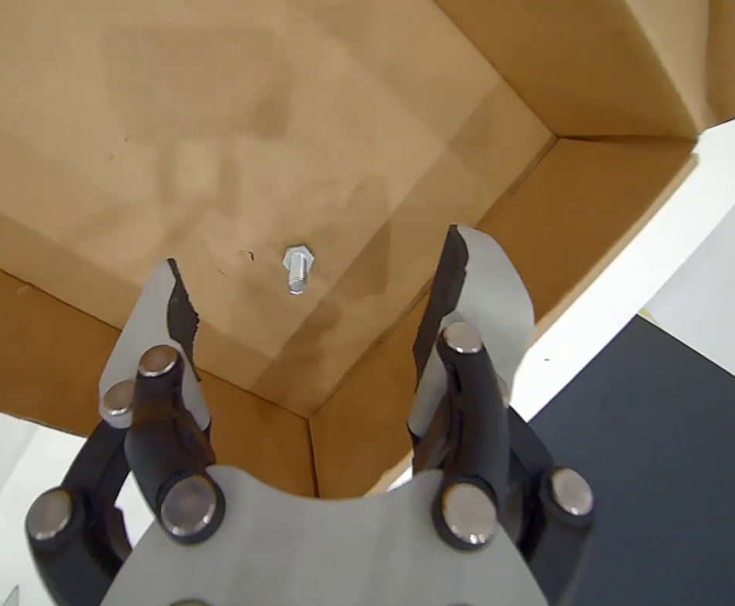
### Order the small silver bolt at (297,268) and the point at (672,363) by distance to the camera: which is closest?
The small silver bolt at (297,268)

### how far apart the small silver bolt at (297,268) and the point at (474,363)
105 mm

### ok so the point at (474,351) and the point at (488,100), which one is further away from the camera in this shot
The point at (488,100)

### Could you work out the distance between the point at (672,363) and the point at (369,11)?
888 mm

